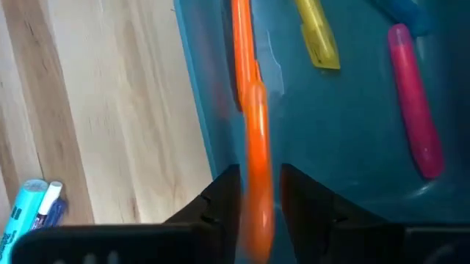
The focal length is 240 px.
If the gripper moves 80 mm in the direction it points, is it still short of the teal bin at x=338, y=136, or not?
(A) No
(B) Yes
A
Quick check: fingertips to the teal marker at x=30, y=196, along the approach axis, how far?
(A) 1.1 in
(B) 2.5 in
B
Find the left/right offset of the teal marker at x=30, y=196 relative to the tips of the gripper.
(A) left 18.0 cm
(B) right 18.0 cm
A
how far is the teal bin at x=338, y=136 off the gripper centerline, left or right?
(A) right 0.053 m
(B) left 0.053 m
A
